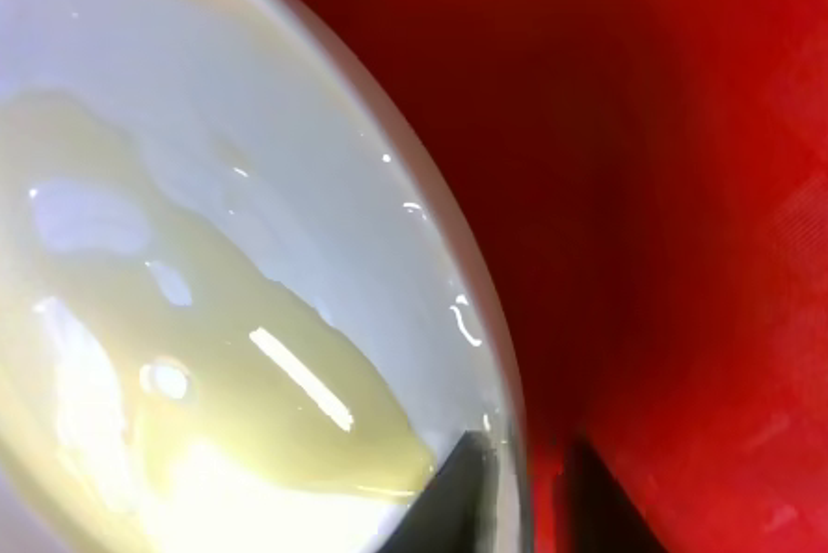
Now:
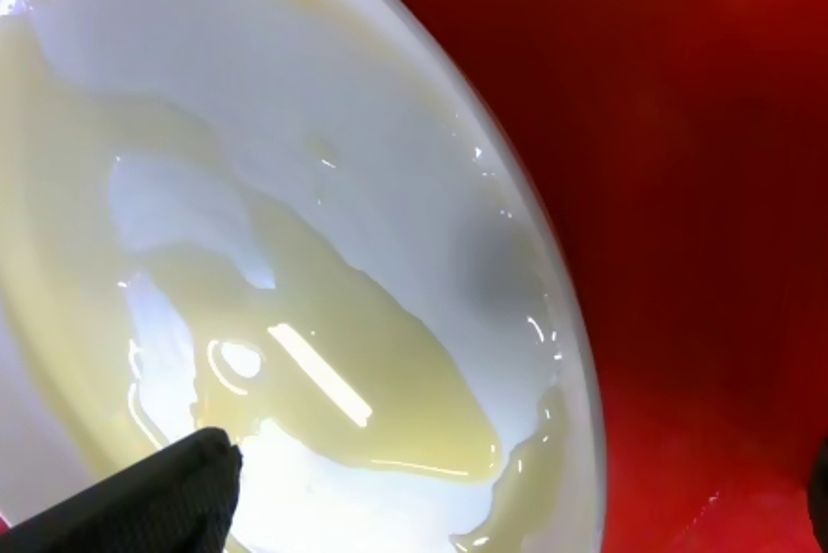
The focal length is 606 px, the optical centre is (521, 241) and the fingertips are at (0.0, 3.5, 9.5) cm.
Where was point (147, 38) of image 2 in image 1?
[41, 35]
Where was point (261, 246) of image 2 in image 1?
[176, 259]
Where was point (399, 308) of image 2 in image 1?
[322, 322]
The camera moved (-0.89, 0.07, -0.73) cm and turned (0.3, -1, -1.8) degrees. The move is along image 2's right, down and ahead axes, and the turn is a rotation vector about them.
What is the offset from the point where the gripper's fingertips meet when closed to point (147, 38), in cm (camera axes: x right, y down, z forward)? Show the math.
In image 1: (41, 35)
Lens distortion: small
Without the rotation = (41, 35) rotated by (-0.3, 1, 1.8) degrees = (65, 27)
Disparity in x = 65 − 147 = -82 px
Pixels from centre = 65 − 521 = -456 px
Depth = (focal length × move right − pixels from centre × move ahead) ÷ disparity = (606 × (-0.89) − (-456) × (-0.73)) ÷ (-82) = (-539.34 − 332.88) ÷ (-82) = -872.22 ÷ (-82) = 10.6 cm
Right of the camera = (x − centre x) × depth ÷ focal length = (147 − 521) × 10.6 ÷ 606 = -6.5 cm
Down from the camera = (y − centre y) × depth ÷ focal length = (38 − 241) × 10.6 ÷ 606 = -3.6 cm
Offset = (right, down, depth) − fingertips = (-6.5, -3.6, 10.6) − (0.0, 3.5, 9.5) = (-6.5, -7.1, 1.1) cm
Would closing now pinch that exact spot? no
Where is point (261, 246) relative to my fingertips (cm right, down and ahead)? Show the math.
In image 1: (176, 259)
Lens distortion: small
Without the rotation = (176, 259) rotated by (-0.3, 1, 1.8) degrees = (189, 251)
Disparity in x = 189 − 261 = -72 px
Pixels from centre = 189 − 521 = -332 px
Depth = (focal length × move right − pixels from centre × move ahead) ÷ disparity = (606 × (-0.89) − (-332) × (-0.73)) ÷ (-72) = (-539.34 − 242.36) ÷ (-72) = -781.7 ÷ (-72) = 10.9 cm
Right of the camera = (x − centre x) × depth ÷ focal length = (261 − 521) × 10.9 ÷ 606 = -4.7 cm
Down from the camera = (y − centre y) × depth ÷ focal length = (246 − 241) × 10.9 ÷ 606 = 0.1 cm
Offset = (right, down, depth) − fingertips = (-4.7, 0.1, 10.9) − (0.0, 3.5, 9.5) = (-4.7, -3.4, 1.4) cm
Would closing now pinch that exact spot? no
